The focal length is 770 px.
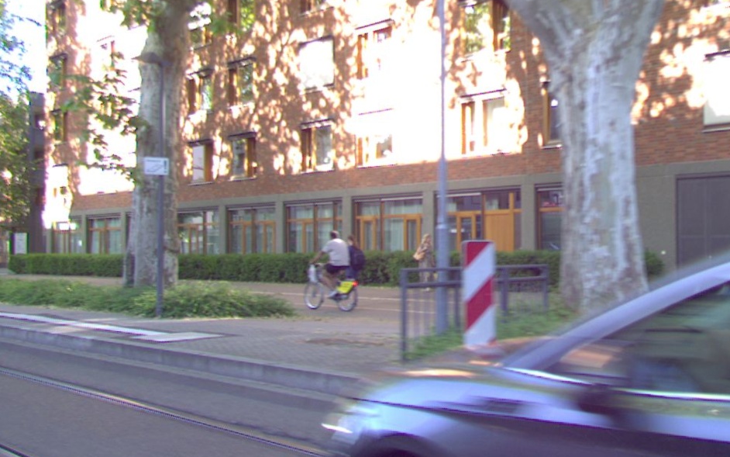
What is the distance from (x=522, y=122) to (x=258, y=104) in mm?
13626

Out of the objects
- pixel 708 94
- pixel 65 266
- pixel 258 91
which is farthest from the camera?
pixel 65 266

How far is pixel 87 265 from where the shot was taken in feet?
131

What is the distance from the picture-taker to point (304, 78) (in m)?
30.6

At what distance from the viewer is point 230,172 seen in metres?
34.5

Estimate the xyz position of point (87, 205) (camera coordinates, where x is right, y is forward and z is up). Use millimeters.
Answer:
(-14656, 44499, 1203)

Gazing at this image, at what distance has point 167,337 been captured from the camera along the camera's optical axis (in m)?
11.6

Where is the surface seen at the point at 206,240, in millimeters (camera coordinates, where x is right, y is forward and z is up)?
(-7005, 36401, -503)

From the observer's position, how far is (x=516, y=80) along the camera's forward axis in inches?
909

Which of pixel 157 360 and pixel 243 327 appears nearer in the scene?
pixel 157 360

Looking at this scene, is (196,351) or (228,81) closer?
(196,351)

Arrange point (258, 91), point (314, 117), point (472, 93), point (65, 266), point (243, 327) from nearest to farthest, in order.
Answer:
point (243, 327) → point (472, 93) → point (314, 117) → point (258, 91) → point (65, 266)

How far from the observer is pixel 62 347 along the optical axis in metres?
11.4

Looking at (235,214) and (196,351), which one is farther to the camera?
(235,214)

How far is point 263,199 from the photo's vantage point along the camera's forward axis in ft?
107

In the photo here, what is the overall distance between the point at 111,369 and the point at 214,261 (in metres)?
22.5

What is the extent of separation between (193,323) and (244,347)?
4.64 metres

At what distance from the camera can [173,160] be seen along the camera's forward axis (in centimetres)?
1644

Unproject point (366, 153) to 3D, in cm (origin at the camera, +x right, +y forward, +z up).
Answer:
(12, 2846, 266)

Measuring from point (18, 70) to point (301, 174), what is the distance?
39.8 m

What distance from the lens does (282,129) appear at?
3180 centimetres

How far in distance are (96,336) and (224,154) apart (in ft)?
77.3

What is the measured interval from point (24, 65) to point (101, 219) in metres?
23.1
